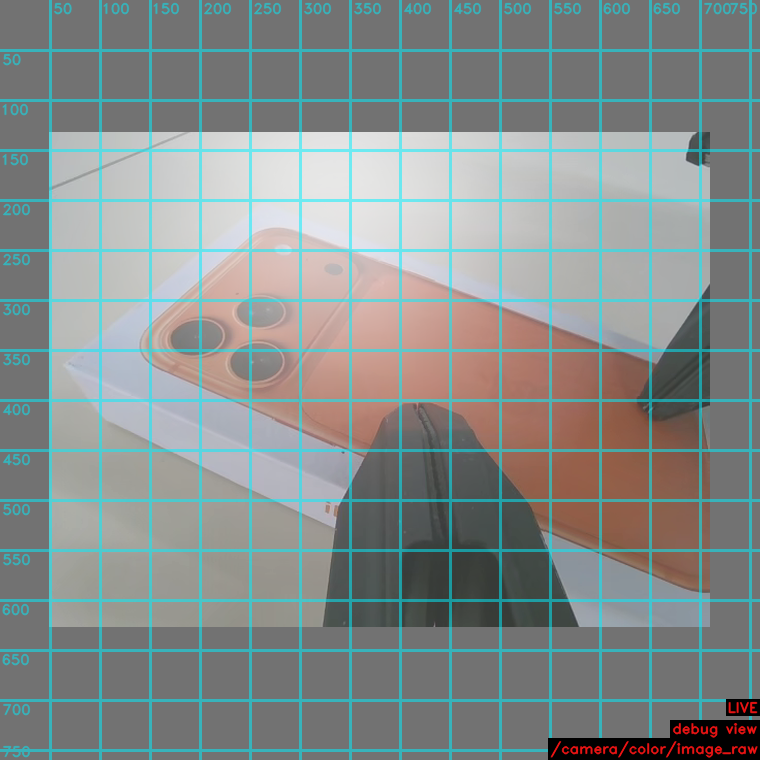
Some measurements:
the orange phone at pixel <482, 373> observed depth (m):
0.120
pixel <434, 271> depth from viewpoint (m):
0.147
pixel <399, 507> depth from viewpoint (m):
0.060
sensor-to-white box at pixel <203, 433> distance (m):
0.102
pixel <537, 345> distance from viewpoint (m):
0.131
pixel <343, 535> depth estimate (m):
0.060
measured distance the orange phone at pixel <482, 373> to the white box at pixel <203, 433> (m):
0.078
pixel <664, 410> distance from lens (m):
0.116
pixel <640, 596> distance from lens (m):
0.088
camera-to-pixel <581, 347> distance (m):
0.135
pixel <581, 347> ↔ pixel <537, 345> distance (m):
0.017
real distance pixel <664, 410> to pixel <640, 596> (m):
0.054
